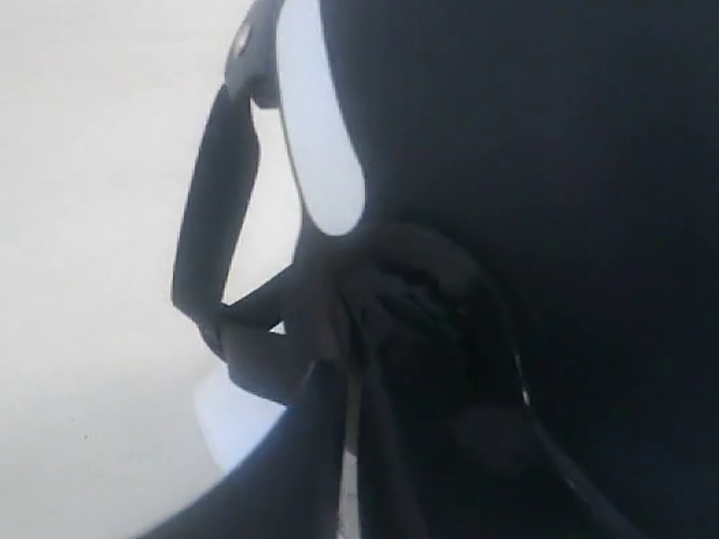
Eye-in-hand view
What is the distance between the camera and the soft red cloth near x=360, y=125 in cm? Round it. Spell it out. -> Not in the image
The black strap near x=213, y=207 — depth in cm? Round it. Spell it out. -> Twenty-three centimetres
From this vantage point, how far off is the point at x=29, y=57 in cm? Round it. Spell it out. -> Fifty-four centimetres
